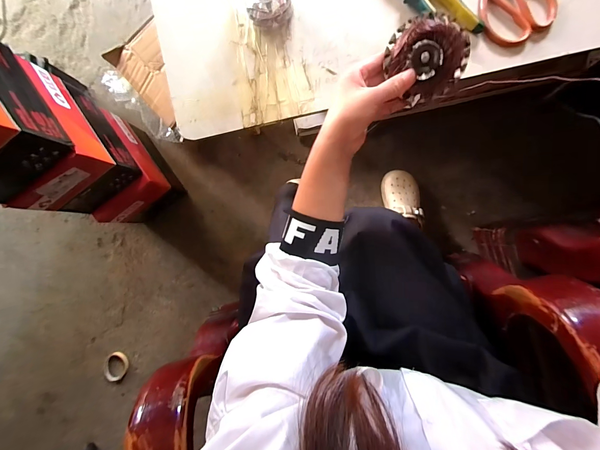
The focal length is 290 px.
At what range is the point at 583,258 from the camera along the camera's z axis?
1.690 ft

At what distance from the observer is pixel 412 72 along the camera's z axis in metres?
0.331

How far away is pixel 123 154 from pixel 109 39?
1.738 feet

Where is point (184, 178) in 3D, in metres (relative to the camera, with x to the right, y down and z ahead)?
(-0.380, -0.151, 0.961)

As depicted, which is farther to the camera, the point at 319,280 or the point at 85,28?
the point at 85,28

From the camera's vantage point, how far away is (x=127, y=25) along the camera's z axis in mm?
946

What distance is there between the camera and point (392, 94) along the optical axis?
0.336 meters

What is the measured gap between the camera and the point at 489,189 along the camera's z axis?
881 mm

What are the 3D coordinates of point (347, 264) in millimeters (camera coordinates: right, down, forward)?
(71, 60, 437)

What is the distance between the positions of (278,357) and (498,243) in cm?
69.7

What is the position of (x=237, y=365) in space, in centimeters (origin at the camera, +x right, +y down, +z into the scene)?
(-5.9, 13.1, 27.3)

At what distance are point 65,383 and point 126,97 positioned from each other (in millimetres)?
1072

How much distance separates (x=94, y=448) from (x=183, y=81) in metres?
1.246

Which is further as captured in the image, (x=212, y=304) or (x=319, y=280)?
(x=212, y=304)

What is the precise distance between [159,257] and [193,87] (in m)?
0.686

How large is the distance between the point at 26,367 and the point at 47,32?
120.2 centimetres

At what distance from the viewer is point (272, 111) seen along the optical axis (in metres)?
0.483

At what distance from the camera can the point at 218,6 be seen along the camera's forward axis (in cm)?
47.8

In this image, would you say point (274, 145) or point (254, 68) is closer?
point (254, 68)

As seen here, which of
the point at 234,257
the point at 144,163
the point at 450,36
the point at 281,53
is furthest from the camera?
the point at 234,257

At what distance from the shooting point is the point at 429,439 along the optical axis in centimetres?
28.1

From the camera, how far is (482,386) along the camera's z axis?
0.434m

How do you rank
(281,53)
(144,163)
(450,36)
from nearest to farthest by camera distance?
(450,36) → (281,53) → (144,163)
